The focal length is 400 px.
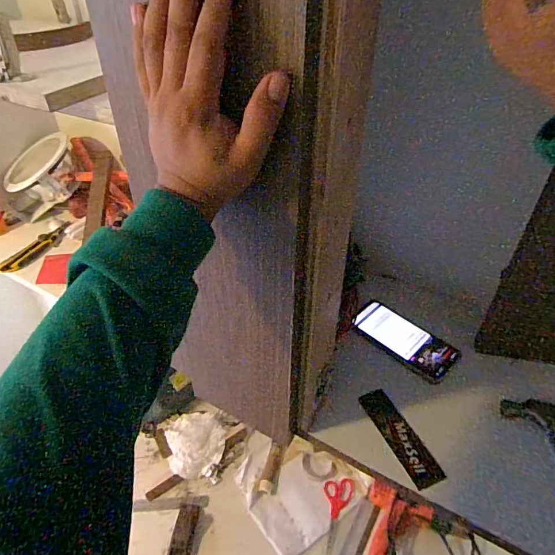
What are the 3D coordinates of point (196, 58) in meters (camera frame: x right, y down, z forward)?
(-0.052, -0.140, 0.246)

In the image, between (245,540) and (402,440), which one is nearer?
(402,440)

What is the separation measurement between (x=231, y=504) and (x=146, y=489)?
0.225 m

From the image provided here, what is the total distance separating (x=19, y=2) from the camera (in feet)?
2.674

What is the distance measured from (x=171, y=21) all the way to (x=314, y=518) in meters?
1.130

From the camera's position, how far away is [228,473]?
44.10 inches

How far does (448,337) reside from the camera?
68.0 centimetres

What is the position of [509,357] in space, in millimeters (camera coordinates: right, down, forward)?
(334, 113, 625)

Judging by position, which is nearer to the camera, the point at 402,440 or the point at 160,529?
the point at 402,440

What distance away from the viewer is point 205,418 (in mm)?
1191

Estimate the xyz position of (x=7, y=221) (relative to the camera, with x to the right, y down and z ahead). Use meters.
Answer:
(-0.646, -0.135, 0.910)

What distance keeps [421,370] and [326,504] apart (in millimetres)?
627

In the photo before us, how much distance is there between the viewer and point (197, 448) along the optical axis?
1146 mm

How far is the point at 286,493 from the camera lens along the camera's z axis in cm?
109.4

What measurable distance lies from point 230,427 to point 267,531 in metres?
0.267

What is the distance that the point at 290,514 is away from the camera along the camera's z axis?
106.4 cm

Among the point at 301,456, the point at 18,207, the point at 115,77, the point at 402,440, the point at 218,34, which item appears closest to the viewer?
the point at 218,34

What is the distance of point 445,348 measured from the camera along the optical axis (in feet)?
2.185

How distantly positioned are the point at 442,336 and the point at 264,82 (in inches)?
21.88

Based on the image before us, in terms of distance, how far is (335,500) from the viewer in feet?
3.560

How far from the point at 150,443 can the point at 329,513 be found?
20.64 inches

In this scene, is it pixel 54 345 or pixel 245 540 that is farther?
pixel 245 540

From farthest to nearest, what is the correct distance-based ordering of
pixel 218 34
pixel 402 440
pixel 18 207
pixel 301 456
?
pixel 301 456 > pixel 18 207 > pixel 402 440 > pixel 218 34
